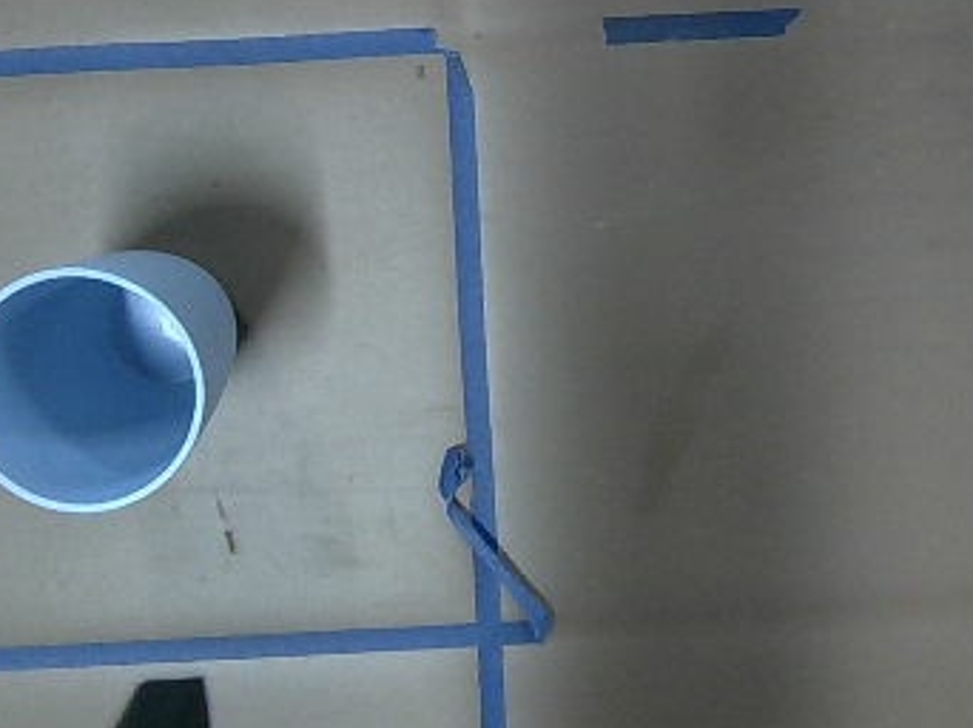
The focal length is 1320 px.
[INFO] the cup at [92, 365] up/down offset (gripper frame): 34 millimetres down
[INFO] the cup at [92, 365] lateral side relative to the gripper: left
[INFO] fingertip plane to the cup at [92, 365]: 334 millimetres
